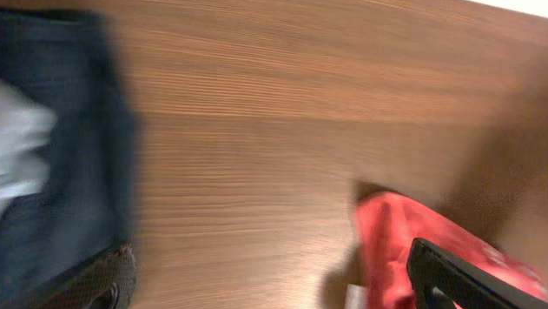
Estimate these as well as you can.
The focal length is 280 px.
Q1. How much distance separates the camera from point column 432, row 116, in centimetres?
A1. About 32.1 cm.

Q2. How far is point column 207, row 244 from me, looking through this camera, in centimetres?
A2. About 24.5 cm.

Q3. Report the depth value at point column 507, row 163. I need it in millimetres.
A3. About 363 mm.

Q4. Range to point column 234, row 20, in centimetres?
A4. About 24.8 cm.

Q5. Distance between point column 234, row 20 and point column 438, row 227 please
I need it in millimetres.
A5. About 289 mm.

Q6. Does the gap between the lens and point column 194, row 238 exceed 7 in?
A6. Yes.

